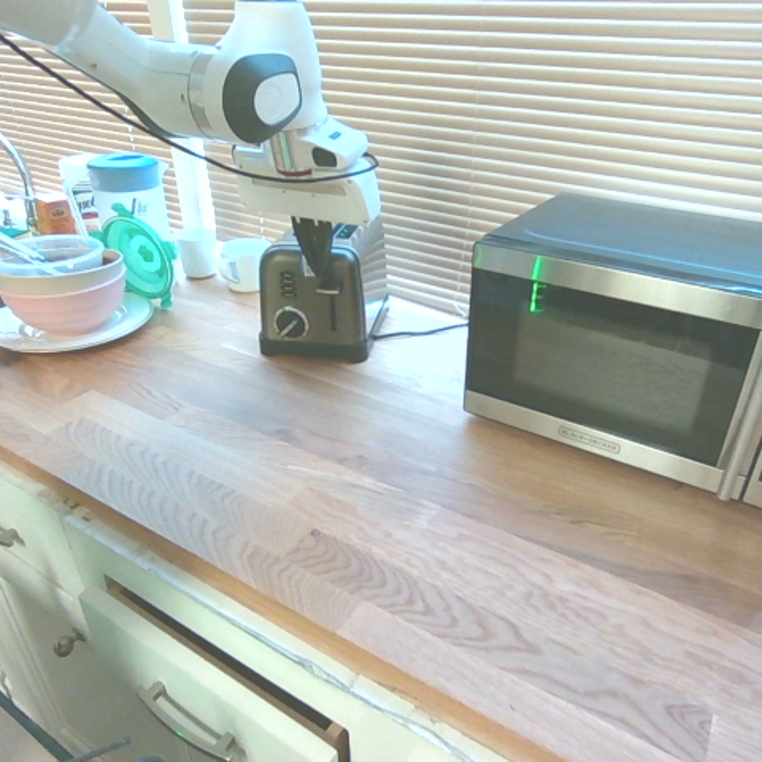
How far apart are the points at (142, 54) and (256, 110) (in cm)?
13.5
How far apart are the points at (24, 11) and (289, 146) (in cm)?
32.4
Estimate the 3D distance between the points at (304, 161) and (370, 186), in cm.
8.4
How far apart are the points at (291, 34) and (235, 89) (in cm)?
10.4
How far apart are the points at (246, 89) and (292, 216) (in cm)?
23.4
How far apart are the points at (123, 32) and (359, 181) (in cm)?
27.8
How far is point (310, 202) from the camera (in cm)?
80.3
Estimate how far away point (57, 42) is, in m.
0.478
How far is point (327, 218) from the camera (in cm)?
82.1
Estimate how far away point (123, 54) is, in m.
0.619
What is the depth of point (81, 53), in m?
0.577
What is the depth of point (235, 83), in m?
0.611
